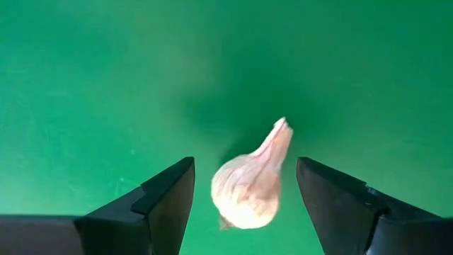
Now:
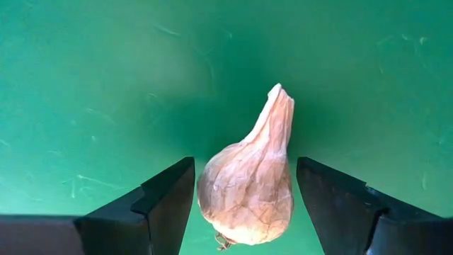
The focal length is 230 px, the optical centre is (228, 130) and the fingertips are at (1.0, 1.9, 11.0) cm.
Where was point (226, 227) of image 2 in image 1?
[229, 213]
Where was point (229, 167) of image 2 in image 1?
[238, 171]
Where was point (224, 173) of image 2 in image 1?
[234, 176]
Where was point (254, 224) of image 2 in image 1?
[250, 213]
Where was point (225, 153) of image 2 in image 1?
[237, 160]
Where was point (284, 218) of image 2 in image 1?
[272, 212]
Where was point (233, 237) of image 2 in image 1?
[232, 221]
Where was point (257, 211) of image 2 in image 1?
[253, 205]
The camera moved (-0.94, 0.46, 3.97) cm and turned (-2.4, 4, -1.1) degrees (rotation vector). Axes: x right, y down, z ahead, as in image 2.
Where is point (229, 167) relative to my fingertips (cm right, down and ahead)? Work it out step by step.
In image 1: (238, 171)
Lens distortion: small
With the camera's turn undone = (238, 171) rotated by (2.4, -4, 1.1) degrees = (221, 161)
Parallax in x = 221 − 229 = -8 px, too small to triangulate
Depth ≈ 10.0 cm
Right of the camera = (x − centre x) × depth ÷ focal length = (229 − 228) × 10.0 ÷ 230 = 0.0 cm
Down from the camera = (y − centre y) × depth ÷ focal length = (167 − 130) × 10.0 ÷ 230 = 1.6 cm
From the fingertips = (right, down, depth) − fingertips = (0.0, 1.6, 10.0) − (1.0, 1.9, 11.0) = (-1.0, -0.3, -1.0) cm
Between the fingers? yes
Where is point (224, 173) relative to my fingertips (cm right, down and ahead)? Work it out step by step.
In image 1: (234, 176)
Lens distortion: small
With the camera's turn undone = (234, 176) rotated by (2.4, -4, 1.1) degrees = (217, 166)
Parallax in x = 217 − 224 = -7 px, too small to triangulate
Depth ≈ 9.9 cm
Right of the camera = (x − centre x) × depth ÷ focal length = (224 − 228) × 9.9 ÷ 230 = -0.2 cm
Down from the camera = (y − centre y) × depth ÷ focal length = (173 − 130) × 9.9 ÷ 230 = 1.9 cm
From the fingertips = (right, down, depth) − fingertips = (-0.2, 1.9, 9.9) − (1.0, 1.9, 11.0) = (-1.2, 0.0, -1.1) cm
Between the fingers? yes
